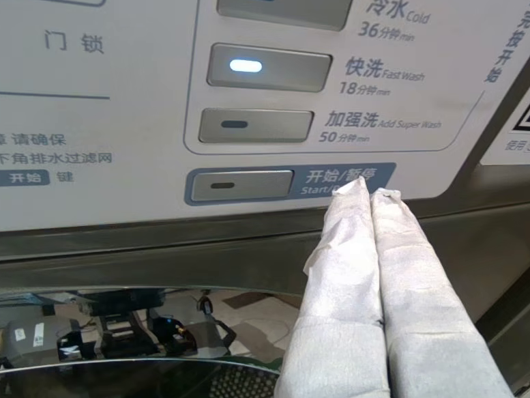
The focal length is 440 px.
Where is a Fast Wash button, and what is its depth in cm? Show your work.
Pixel: (268, 68)
Opposite edges: (209, 63), (326, 76)
Size in pixels = √((326 - 209)² + (76 - 63)²) = 118 px
Actual size ≈ 2.8 cm
Distance = focal length · actual size / size in pixels = 440 · 2.8 / 118 = 10.4 cm
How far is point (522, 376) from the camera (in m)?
0.433
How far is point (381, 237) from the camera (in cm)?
11.7
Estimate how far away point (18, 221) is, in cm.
10.3
